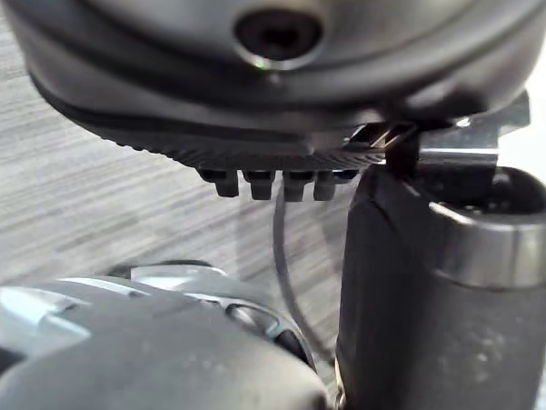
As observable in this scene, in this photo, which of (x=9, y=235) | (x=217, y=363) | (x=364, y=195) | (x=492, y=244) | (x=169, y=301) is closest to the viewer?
(x=492, y=244)

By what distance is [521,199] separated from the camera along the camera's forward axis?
49 mm

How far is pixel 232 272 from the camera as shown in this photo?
61.2 cm

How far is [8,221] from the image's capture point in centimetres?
50.0

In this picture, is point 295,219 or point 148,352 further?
point 295,219

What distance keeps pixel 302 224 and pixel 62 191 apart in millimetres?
500

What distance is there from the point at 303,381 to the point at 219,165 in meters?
0.069

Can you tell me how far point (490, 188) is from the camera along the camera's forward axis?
0.169 ft

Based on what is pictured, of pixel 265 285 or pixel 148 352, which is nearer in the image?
pixel 148 352

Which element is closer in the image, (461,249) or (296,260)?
(461,249)

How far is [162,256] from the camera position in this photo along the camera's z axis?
1.867ft

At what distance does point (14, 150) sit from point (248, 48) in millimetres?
668

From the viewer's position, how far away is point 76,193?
1.755ft

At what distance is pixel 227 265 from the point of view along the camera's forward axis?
60.9 cm

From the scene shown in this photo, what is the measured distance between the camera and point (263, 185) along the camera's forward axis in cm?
12.0

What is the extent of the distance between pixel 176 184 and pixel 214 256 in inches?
7.00

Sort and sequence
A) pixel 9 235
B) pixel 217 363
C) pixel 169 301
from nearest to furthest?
pixel 217 363 < pixel 169 301 < pixel 9 235

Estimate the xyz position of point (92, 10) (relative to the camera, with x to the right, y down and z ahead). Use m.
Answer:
(-0.027, -0.029, 0.042)

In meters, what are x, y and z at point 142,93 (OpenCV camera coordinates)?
(-0.024, -0.021, 0.052)

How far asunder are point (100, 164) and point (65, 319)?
0.483 m

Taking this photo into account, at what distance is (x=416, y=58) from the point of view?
4.3 centimetres

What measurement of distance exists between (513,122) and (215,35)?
5.5 cm

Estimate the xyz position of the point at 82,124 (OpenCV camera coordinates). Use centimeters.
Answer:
(-4.3, -1.8, 6.4)
